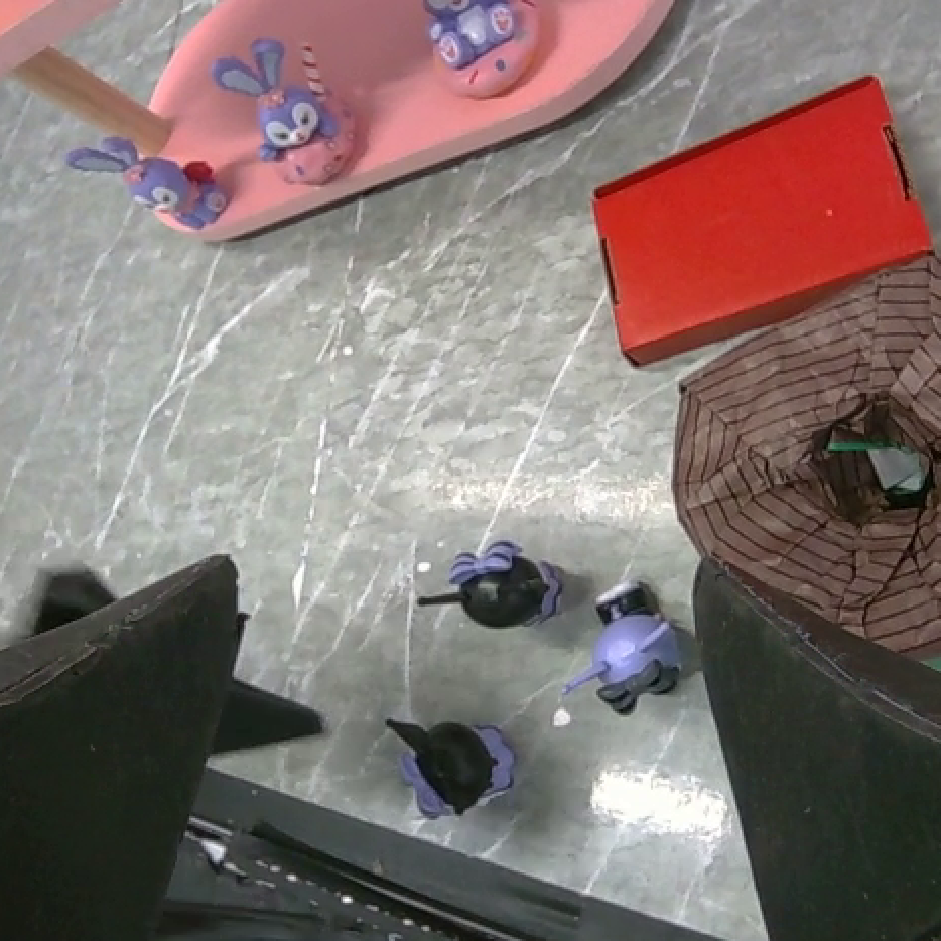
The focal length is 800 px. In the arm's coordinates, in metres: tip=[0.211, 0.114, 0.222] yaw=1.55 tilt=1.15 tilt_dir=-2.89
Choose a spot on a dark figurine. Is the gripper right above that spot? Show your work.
Dark figurine: pixel (506, 589)
Where the gripper would land: (749, 613)
Offset right in the image ≈ -0.086 m
Offset up in the image ≈ 0.009 m
Image right, in the arm's axes = (cos(yaw), sin(yaw)) = (cos(1.55), sin(1.55)) = (0.021, 1.000)
Image up, in the arm's axes = (-sin(yaw), cos(yaw)) = (-1.000, 0.021)
Move = offset right × image right + offset up × image up = -0.086 × (0.021, 1.000) + 0.009 × (-1.000, 0.021) = (-0.011, -0.086) m
New position = tip + move = (0.211, 0.114) + (-0.011, -0.086) = (0.200, 0.028) m
Distance to move = √((-0.011)² + (-0.086)²) = 0.087 m
Lined up (within 0.02 m)? 0.087 ≥ 0.02, so no
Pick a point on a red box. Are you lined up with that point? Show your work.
Red box: pixel (762, 220)
Where the gripper would land: (749, 613)
Offset right in the image ≈ 0.021 m
Offset up in the image ≈ 0.161 m
Image right, in the arm's axes = (cos(yaw), sin(yaw)) = (cos(1.55), sin(1.55)) = (0.021, 1.000)
Image up, in the arm's axes = (-sin(yaw), cos(yaw)) = (-1.000, 0.021)
Move = offset right × image right + offset up × image up = 0.021 × (0.021, 1.000) + 0.161 × (-1.000, 0.021) = (-0.161, 0.024) m
New position = tip + move = (0.211, 0.114) + (-0.161, 0.024) = (0.050, 0.138) m
Distance to move = √((-0.161)² + 0.024²) = 0.163 m
Lined up (within 0.02 m)? 0.163 ≥ 0.02, so no
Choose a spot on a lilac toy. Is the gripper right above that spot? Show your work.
Lilac toy: pixel (166, 186)
Where the gripper would land: (749, 613)
Offset right in the image ≈ -0.308 m
Offset up in the image ≈ 0.252 m
Image right, in the arm's axes = (cos(yaw), sin(yaw)) = (cos(1.55), sin(1.55)) = (0.021, 1.000)
Image up, in the arm's axes = (-sin(yaw), cos(yaw)) = (-1.000, 0.021)
Move = offset right × image right + offset up × image up = -0.308 × (0.021, 1.000) + 0.252 × (-1.000, 0.021) = (-0.258, -0.303) m
New position = tip + move = (0.211, 0.114) + (-0.258, -0.303) = (-0.047, -0.189) m
Distance to move = √((-0.258)² + (-0.303)²) = 0.398 m
Lined up (within 0.02 m)? 0.398 ≥ 0.02, so no
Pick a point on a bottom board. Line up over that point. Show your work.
Bottom board: pixel (371, 49)
Where the gripper would land: (749, 613)
Offset right in the image ≈ -0.191 m
Offset up in the image ≈ 0.328 m
Image right, in the arm's axes = (cos(yaw), sin(yaw)) = (cos(1.55), sin(1.55)) = (0.021, 1.000)
Image up, in the arm's axes = (-sin(yaw), cos(yaw)) = (-1.000, 0.021)
Move = offset right × image right + offset up × image up = -0.191 × (0.021, 1.000) + 0.328 × (-1.000, 0.021) = (-0.332, -0.184) m
New position = tip + move = (0.211, 0.114) + (-0.332, -0.184) = (-0.121, -0.070) m
Distance to move = √((-0.332)² + (-0.184)²) = 0.380 m
Lined up before moving (within 0.02 m)? 0.380 ≥ 0.02, so no
